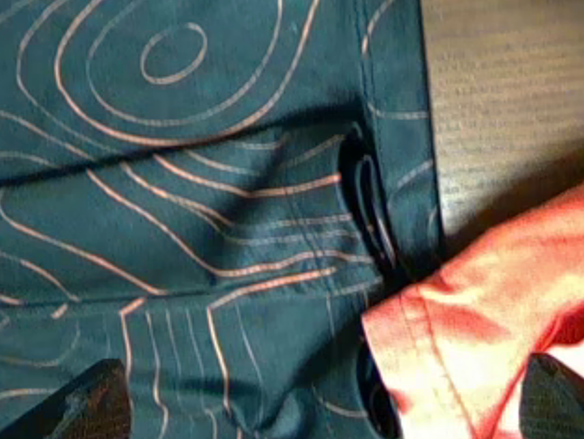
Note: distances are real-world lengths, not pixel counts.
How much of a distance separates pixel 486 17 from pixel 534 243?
6.9 cm

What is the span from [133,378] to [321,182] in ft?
0.36

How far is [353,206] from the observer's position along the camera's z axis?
7.90 inches

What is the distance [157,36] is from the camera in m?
0.20

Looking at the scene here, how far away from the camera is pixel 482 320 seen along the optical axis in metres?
0.19

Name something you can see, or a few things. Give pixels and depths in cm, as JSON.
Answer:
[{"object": "jersey hem", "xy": [105, 131], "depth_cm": 21.7}]

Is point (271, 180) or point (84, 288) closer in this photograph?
point (271, 180)

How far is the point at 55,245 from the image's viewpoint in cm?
23.5

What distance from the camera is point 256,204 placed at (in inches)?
8.28

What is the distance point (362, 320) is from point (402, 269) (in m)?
0.02

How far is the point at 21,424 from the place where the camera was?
2.92 inches

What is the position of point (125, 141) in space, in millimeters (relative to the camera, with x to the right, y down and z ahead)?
(-58, -28, 216)

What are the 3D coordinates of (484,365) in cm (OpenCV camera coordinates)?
(6.2, 4.7, 19.5)

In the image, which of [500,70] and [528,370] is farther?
[500,70]

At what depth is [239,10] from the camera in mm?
194

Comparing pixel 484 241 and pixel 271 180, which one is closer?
pixel 484 241

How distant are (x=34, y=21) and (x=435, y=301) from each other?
0.549ft

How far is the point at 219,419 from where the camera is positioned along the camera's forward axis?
0.777 ft
